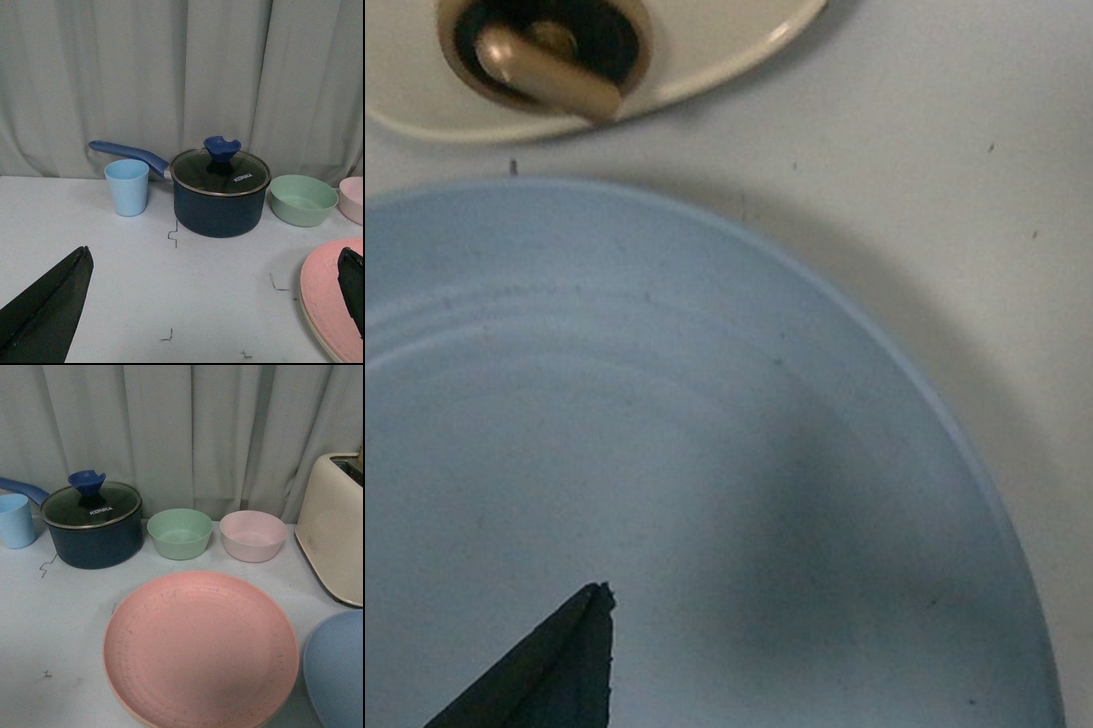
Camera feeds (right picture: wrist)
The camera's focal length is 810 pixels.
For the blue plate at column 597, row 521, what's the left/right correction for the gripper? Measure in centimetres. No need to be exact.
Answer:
Left: 6 cm.
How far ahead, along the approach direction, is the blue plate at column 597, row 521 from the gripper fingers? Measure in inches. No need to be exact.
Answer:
2 in.
